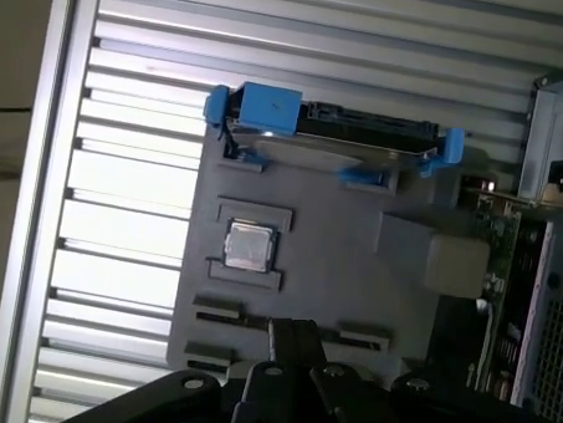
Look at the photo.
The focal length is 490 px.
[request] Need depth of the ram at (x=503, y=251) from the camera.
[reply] 30.9 cm
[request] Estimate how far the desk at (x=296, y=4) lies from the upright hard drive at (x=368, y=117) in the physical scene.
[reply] 18.8 cm
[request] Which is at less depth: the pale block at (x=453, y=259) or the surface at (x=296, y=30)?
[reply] the pale block at (x=453, y=259)
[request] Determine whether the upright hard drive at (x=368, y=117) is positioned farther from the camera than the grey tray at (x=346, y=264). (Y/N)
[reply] N
